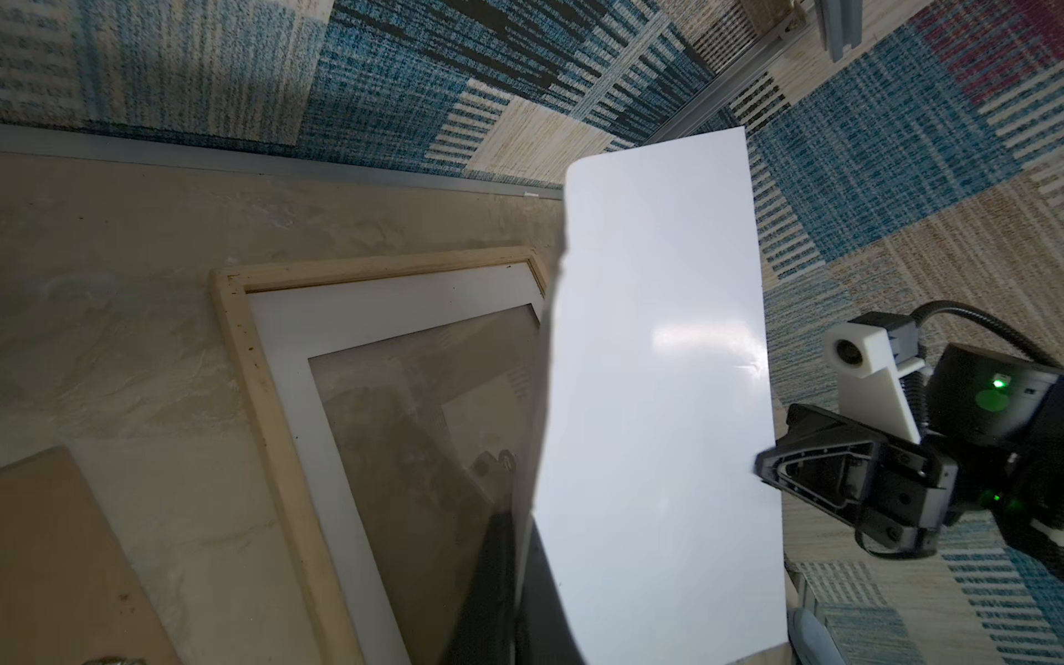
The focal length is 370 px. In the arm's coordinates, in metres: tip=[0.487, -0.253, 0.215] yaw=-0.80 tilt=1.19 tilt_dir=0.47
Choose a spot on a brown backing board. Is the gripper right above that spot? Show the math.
Brown backing board: pixel (75, 608)
Going straight down, the gripper lands at: (314, 577)
Offset right in the image ≈ -0.093 m
Offset up in the image ≈ -0.014 m
Image right, in the arm's axes = (cos(yaw), sin(yaw)) = (cos(-0.80), sin(-0.80)) = (0.697, -0.717)
Image up, in the arm's axes = (-sin(yaw), cos(yaw)) = (0.717, 0.697)
Move = offset right × image right + offset up × image up = -0.093 × (0.697, -0.717) + (-0.014) × (0.717, 0.697) = (-0.075, 0.057) m
Target = tip + move = (0.487, -0.253) + (-0.075, 0.057) = (0.412, -0.196) m
Length of the move = √((-0.075)² + 0.057²) = 0.094 m
Lined up (within 0.02 m)? 0.094 ≥ 0.02, so no
